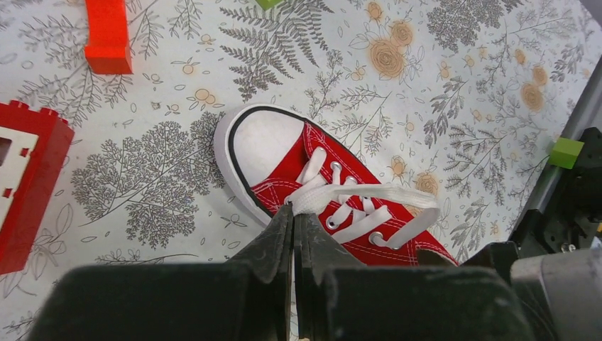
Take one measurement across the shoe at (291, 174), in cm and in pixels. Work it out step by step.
True size: about 16.6 cm
Opposite edges: (216, 129), (417, 251)
Size in pixels = sqrt((417 - 216)^2 + (251 - 129)^2) = 235 px
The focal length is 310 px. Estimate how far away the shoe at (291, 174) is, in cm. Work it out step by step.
Distance from the camera = focal length * true size / size in pixels = 310 * 16.6 / 235 = 21.9 cm
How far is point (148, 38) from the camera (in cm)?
24.6
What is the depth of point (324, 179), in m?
0.223
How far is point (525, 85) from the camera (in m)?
0.393
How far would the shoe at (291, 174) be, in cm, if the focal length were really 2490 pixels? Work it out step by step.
Distance from the camera = focal length * true size / size in pixels = 2490 * 16.6 / 235 = 175.9 cm
